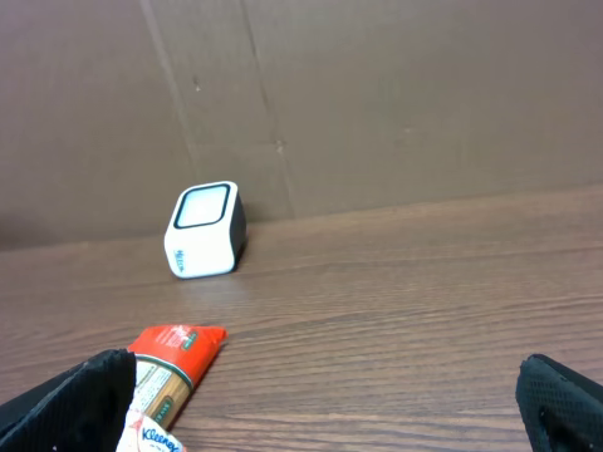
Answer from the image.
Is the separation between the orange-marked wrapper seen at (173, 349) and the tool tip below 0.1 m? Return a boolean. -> false
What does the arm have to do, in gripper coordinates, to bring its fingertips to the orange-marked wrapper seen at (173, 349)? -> left 0.135 m, down 0.177 m and forward 0.206 m
